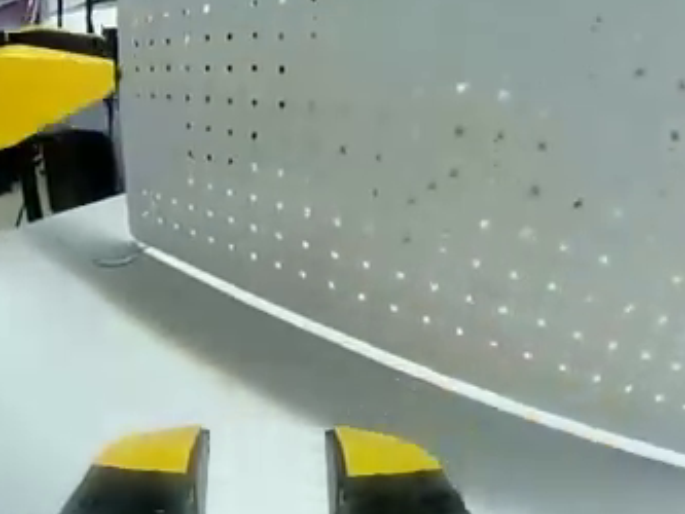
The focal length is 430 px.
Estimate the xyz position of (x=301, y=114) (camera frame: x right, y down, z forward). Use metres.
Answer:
(-0.027, -0.099, 0.291)

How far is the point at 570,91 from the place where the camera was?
20.1 centimetres

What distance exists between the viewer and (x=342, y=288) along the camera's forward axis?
0.327 metres

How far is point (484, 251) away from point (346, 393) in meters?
0.134

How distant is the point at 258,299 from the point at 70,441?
0.213m

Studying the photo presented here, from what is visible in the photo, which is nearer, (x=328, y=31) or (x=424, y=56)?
(x=424, y=56)

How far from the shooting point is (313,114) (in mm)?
286

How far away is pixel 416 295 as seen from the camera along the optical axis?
29.6cm

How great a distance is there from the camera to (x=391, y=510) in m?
0.077

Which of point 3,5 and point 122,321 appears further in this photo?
point 3,5

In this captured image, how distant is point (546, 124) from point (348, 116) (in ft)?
0.416

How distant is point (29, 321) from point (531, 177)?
0.404 m

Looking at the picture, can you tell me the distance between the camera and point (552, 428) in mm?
268

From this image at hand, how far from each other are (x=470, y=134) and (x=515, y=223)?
0.058m

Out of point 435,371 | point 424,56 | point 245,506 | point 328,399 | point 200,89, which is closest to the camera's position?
point 245,506

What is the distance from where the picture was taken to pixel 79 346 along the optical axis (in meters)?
0.299

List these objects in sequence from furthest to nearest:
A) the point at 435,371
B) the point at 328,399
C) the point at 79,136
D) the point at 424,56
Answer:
the point at 79,136
the point at 435,371
the point at 328,399
the point at 424,56

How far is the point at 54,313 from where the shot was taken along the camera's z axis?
1.083 ft

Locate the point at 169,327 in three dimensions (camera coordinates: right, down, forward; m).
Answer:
(-0.142, 0.062, 0.341)

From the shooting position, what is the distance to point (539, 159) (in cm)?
22.4

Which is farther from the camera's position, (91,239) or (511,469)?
(91,239)

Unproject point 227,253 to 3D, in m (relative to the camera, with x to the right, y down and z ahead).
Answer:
(-0.102, -0.002, 0.380)

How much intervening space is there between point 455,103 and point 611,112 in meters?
0.093
